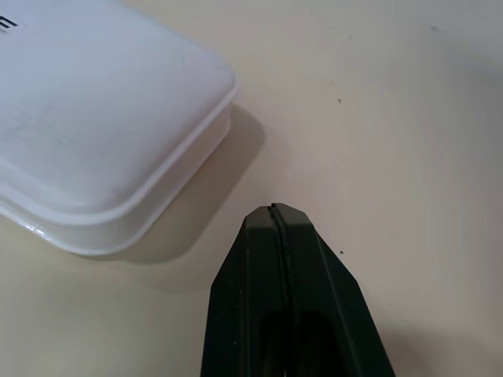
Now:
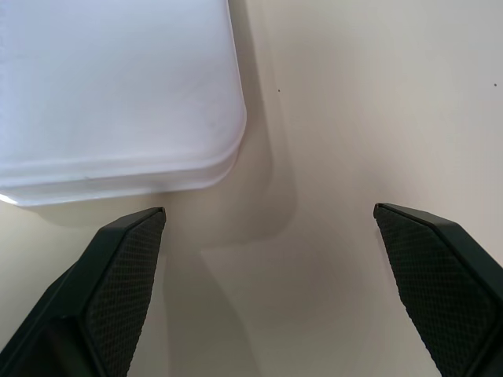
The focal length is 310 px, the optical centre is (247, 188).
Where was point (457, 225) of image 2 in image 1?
on the gripper
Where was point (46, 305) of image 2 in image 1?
on the gripper
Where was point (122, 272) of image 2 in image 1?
on the gripper
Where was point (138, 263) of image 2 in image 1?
on the gripper
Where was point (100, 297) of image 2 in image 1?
on the gripper
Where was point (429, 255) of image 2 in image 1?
on the gripper
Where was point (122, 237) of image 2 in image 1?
on the gripper
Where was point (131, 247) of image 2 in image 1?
on the gripper
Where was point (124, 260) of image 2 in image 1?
on the gripper
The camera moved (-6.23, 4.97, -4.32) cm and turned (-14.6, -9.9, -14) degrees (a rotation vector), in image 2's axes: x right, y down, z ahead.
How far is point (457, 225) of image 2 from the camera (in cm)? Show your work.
Same point in image 1: it moves with the camera, so can't triangulate
Depth ≈ 7.5 cm
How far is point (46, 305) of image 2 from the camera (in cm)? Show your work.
Same point in image 1: it moves with the camera, so can't triangulate
Depth ≈ 5.6 cm
